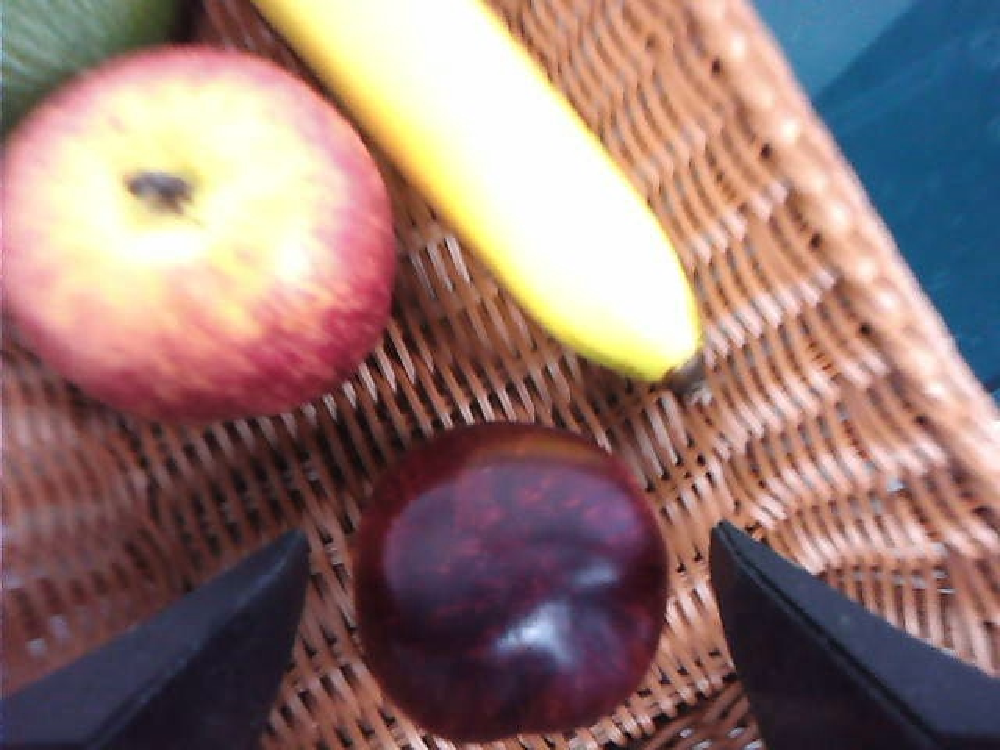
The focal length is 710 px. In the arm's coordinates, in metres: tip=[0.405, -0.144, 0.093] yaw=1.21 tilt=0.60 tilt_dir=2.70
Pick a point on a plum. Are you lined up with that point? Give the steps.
Plum: pixel (511, 561)
Where the gripper would land, going straight down: (517, 546)
Error right in the picture ≈ -0.002 m
Error up in the picture ≈ -0.002 m
Picture right, in the arm's axes = (cos(yaw), sin(yaw)) = (cos(1.21), sin(1.21)) = (0.353, 0.936)
Picture up, in the arm's axes = (-sin(yaw), cos(yaw)) = (-0.936, 0.353)
Move = error right × picture right + error up × picture up = -0.002 × (0.353, 0.936) + (-0.002) × (-0.936, 0.353) = (0.001, -0.003) m
Goal = tip + move = (0.405, -0.144) + (0.001, -0.003) = (0.406, -0.147) m
Distance to move = √(0.001² + (-0.003)²) = 0.003 m
Lined up (within 0.02 m)? 0.003 < 0.02, so yes
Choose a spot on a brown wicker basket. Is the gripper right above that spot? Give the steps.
Brown wicker basket: pixel (841, 438)
Where the gripper would land, going straight down: (517, 546)
Error right in the picture ≈ 0.071 m
Error up in the picture ≈ 0.022 m
Picture right, in the arm's axes = (cos(yaw), sin(yaw)) = (cos(1.21), sin(1.21)) = (0.353, 0.936)
Picture up, in the arm's axes = (-sin(yaw), cos(yaw)) = (-0.936, 0.353)
Move = error right × picture right + error up × picture up = 0.071 × (0.353, 0.936) + 0.022 × (-0.936, 0.353) = (0.004, 0.074) m
Goal = tip + move = (0.405, -0.144) + (0.004, 0.074) = (0.409, -0.070) m
Distance to move = √(0.004² + 0.074²) = 0.074 m
Lined up (within 0.02 m)? 0.074 ≥ 0.02, so no
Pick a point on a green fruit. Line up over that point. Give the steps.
Green fruit: pixel (53, 38)
Where the gripper would land, going straight down: (517, 546)
Error right in the picture ≈ -0.089 m
Error up in the picture ≈ 0.097 m
Picture right, in the arm's axes = (cos(yaw), sin(yaw)) = (cos(1.21), sin(1.21)) = (0.353, 0.936)
Picture up, in the arm's axes = (-sin(yaw), cos(yaw)) = (-0.936, 0.353)
Move = error right × picture right + error up × picture up = -0.089 × (0.353, 0.936) + 0.097 × (-0.936, 0.353) = (-0.122, -0.049) m
Goal = tip + move = (0.405, -0.144) + (-0.122, -0.049) = (0.283, -0.193) m
Distance to move = √((-0.122)² + (-0.049)²) = 0.131 m
Lined up before moving (within 0.02 m)? 0.131 ≥ 0.02, so no
